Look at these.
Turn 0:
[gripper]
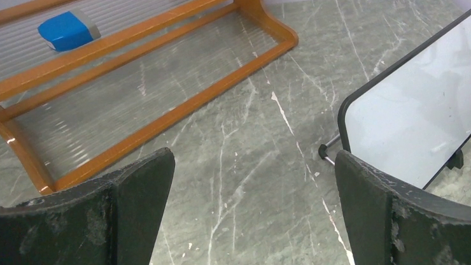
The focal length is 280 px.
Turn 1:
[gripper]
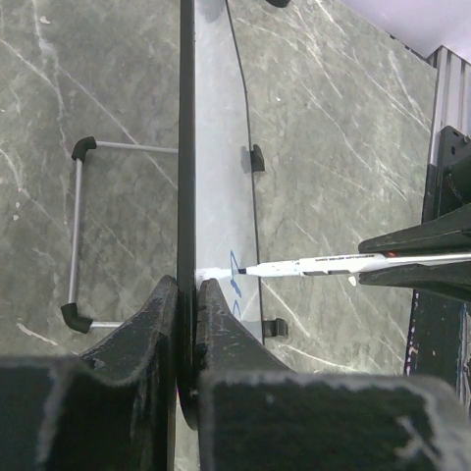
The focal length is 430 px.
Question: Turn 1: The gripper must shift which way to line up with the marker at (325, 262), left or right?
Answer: right

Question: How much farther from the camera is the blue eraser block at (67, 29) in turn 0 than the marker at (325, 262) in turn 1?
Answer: 84 millimeters

